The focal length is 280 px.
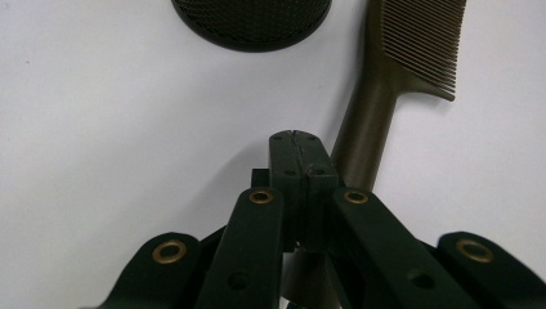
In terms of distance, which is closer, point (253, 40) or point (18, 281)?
point (18, 281)

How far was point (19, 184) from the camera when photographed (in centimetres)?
10.7

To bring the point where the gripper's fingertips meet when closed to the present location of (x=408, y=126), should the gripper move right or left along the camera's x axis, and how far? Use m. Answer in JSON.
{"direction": "right", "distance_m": 0.053}

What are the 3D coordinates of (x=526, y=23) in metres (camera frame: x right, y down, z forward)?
(0.140, -0.073, 0.154)

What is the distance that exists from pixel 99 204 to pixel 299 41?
0.372 feet

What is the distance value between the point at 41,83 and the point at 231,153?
0.289 feet

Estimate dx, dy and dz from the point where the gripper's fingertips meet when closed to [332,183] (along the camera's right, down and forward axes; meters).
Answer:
(0.003, 0.004, -0.049)

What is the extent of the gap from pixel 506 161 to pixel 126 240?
166 mm

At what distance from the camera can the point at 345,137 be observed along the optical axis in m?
0.11

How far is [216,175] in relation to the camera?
11.4 centimetres

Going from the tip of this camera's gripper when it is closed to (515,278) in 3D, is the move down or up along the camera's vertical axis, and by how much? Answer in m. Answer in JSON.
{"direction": "down", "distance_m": 0.017}

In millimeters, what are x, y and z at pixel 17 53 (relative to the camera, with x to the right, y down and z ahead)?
(-113, -45, 123)

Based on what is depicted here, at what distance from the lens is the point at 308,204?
0.06m

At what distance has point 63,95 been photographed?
119 millimetres

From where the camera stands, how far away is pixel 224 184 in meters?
0.11

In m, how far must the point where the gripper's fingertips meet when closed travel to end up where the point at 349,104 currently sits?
0.03

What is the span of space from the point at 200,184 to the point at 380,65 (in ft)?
0.30

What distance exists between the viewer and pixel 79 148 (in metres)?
0.11

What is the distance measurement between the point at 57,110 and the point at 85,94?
0.01m

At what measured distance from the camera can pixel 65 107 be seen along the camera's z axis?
0.12 metres

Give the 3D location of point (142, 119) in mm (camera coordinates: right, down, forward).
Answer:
(-56, -15, 119)

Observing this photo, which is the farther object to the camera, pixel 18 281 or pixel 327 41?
pixel 327 41

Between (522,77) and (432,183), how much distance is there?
0.08 metres

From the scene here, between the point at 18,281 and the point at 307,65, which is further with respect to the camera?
the point at 307,65

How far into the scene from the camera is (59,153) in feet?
0.36
